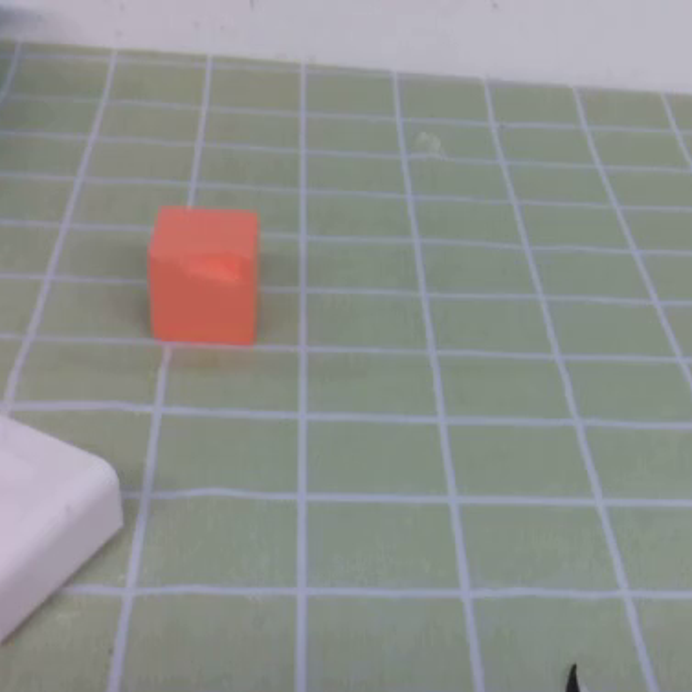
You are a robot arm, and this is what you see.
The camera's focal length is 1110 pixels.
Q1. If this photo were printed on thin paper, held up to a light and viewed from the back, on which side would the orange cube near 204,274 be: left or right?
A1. right

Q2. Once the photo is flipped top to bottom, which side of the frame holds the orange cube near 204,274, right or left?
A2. left

